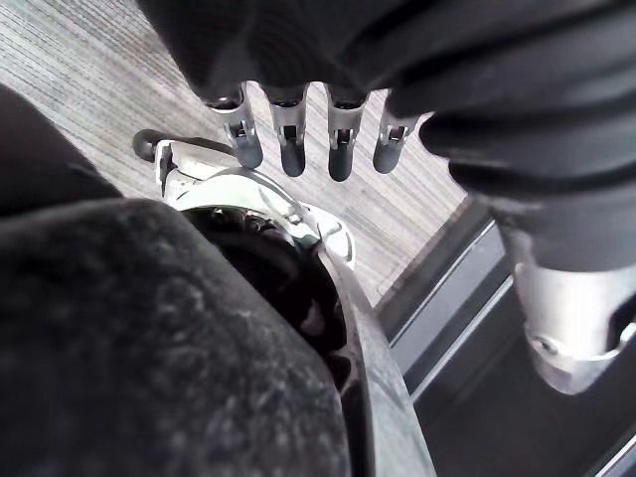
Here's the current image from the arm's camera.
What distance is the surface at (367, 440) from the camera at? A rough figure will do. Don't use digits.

seven centimetres

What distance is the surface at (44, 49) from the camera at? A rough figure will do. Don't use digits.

forty-six centimetres

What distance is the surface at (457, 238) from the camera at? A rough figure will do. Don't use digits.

seventy-five centimetres

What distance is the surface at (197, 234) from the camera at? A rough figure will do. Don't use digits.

seven centimetres

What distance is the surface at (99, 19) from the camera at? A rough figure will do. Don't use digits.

forty-seven centimetres

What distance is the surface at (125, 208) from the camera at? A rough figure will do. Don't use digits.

six centimetres

